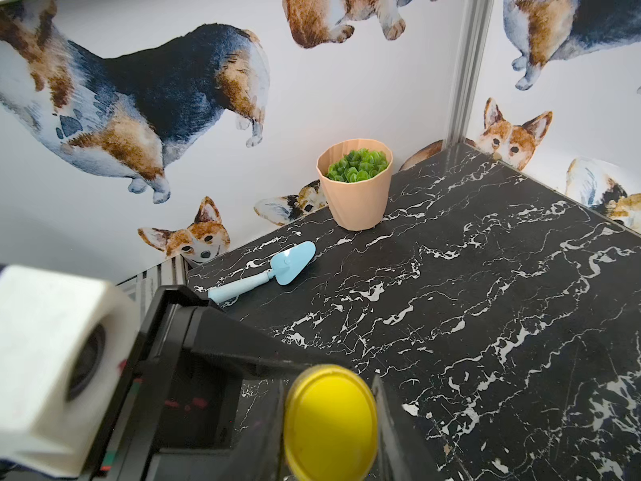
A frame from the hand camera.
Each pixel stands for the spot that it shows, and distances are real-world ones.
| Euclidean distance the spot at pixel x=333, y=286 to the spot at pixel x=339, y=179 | 16.8cm |
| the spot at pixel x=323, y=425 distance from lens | 8.2cm |
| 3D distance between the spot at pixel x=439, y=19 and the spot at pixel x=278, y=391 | 64.8cm |
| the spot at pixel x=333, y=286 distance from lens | 45.5cm |
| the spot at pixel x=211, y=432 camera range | 14.2cm |
